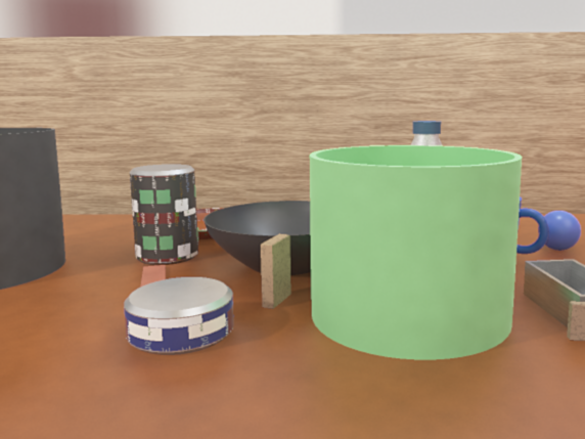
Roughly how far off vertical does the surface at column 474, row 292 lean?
0 degrees
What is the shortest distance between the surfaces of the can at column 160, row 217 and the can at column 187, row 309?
15.0 cm
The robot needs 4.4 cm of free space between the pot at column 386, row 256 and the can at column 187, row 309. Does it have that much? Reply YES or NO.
YES
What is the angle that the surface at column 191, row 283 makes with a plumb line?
90 degrees
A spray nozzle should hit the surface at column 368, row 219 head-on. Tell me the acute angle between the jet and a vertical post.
90 degrees
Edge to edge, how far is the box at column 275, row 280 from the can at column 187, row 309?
3.8 cm
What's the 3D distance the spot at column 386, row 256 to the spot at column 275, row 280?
14.2 cm
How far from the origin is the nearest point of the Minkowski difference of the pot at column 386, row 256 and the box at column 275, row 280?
3.1 cm
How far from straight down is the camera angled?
77 degrees
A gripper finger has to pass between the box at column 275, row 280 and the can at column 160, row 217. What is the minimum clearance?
15.9 cm
